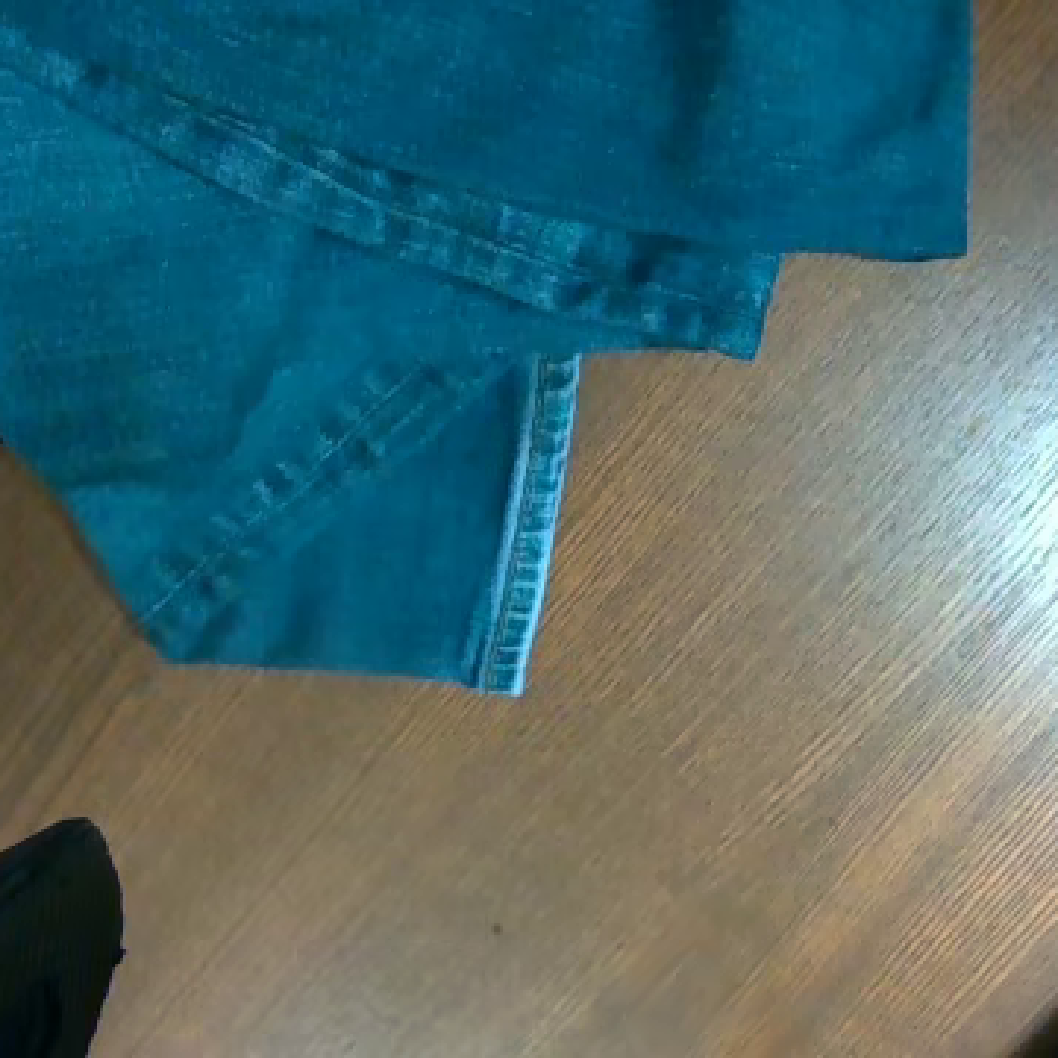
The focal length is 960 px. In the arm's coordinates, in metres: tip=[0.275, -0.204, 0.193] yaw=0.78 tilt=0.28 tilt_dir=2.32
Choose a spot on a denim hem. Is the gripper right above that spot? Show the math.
Denim hem: pixel (524, 568)
Going straight down, the gripper lands at: (567, 541)
Error right in the picture ≈ -0.013 m
Error up in the picture ≈ -0.006 m
Picture right, in the arm's axes = (cos(yaw), sin(yaw)) = (cos(0.78), sin(0.78)) = (0.711, 0.703)
Picture up, in the arm's axes = (-sin(yaw), cos(yaw)) = (-0.703, 0.711)
Move = error right × picture right + error up × picture up = -0.013 × (0.711, 0.703) + (-0.006) × (-0.703, 0.711) = (-0.005, -0.013) m
Goal = tip + move = (0.275, -0.204) + (-0.005, -0.013) = (0.270, -0.217) m
Distance to move = √((-0.005)² + (-0.013)²) = 0.014 m
Lined up (within 0.02 m)? 0.014 < 0.02, so yes
